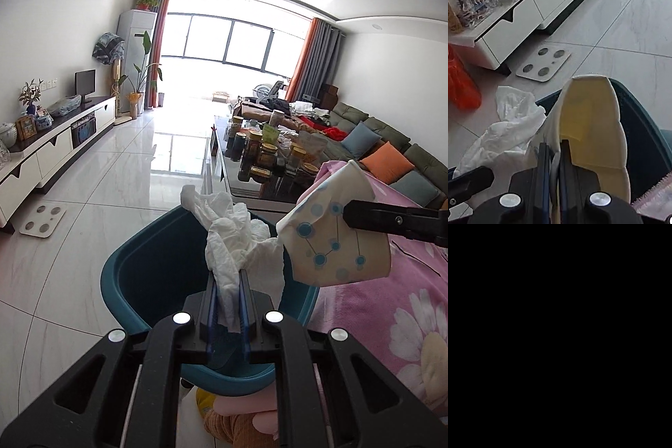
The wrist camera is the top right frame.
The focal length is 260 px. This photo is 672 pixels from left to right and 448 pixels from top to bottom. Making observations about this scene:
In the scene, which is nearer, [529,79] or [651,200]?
[651,200]

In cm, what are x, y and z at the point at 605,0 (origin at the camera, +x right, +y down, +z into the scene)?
(34.4, -81.8, 176.1)

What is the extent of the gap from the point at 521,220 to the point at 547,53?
1.52 meters

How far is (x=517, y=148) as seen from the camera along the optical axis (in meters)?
0.19

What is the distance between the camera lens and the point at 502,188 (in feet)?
0.59

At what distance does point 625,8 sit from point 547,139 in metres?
1.70

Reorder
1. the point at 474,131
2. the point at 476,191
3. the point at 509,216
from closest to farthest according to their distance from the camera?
the point at 509,216 → the point at 476,191 → the point at 474,131

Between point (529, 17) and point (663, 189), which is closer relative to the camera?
point (663, 189)

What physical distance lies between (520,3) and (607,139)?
1.50 meters

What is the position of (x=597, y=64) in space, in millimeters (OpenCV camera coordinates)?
(194, -241, 1317)

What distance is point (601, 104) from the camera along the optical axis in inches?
5.21

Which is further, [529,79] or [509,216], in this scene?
[529,79]

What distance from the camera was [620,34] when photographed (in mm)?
1429

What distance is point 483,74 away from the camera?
166.0 cm

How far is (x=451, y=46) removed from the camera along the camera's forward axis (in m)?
1.40

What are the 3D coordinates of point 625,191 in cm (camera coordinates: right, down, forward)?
(3.4, 4.2, 12.8)

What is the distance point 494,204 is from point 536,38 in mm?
1745

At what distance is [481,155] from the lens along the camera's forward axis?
0.623 feet

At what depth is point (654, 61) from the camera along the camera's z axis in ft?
3.89

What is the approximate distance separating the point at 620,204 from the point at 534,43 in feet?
5.56

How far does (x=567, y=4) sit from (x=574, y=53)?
1.709ft

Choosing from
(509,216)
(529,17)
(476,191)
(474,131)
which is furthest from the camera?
(529,17)

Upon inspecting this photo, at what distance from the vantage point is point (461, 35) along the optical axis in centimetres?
136.3
